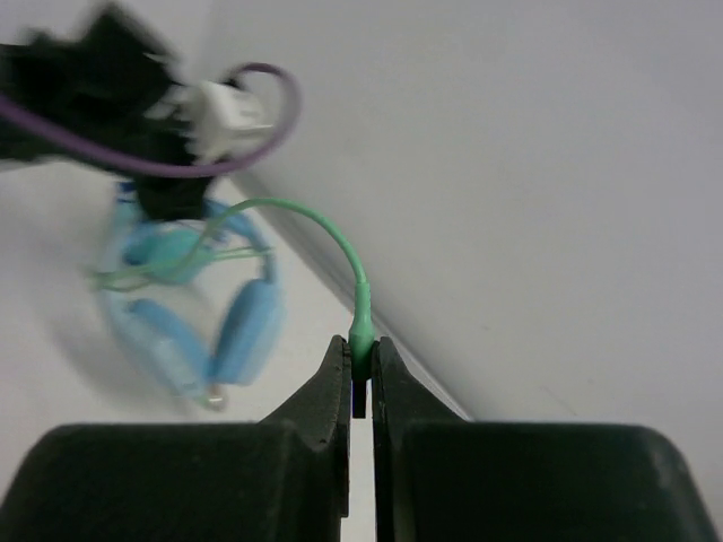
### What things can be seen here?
A black gripper, a green cable with a thicker end, a purple cable, a blurry blue and teal object, and a dark mechanism with a white piece.

### What depth does the camera see the surface at column 458, row 381 at? Roughly is fine.
83 centimeters.

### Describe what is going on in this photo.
A dark gripper at the bottom of the photo is holding the green end of a thin green cable. Behind it, out of focus, are a light blue and teal object, a purple cable and a dark mechanism with a white piece. The surroundings are pale grey and white.

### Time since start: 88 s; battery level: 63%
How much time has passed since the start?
88 s

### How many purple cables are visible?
There is one purple cable.

### What's the straight distance from the surface at column 83, row 17 over to the green plug at column 360, row 328? Roughly is fine.
78 centimeters.

